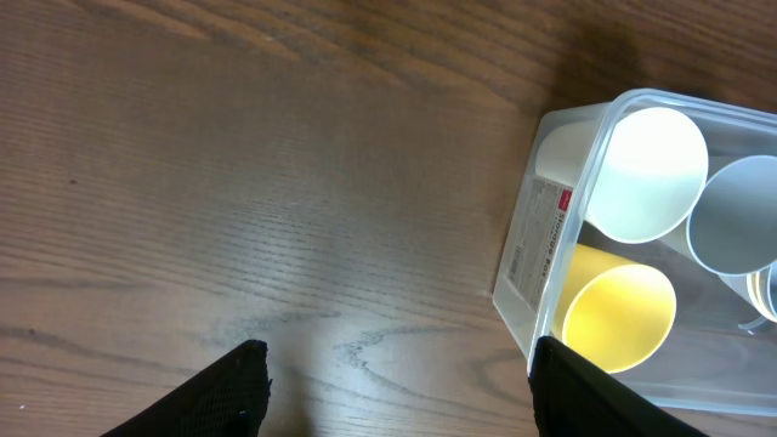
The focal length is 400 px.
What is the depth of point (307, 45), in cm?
26.3
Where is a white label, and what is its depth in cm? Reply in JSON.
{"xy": [543, 213], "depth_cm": 25.7}
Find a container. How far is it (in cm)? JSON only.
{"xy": [708, 372], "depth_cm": 38.3}
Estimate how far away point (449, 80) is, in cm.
28.1
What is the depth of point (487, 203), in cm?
30.9
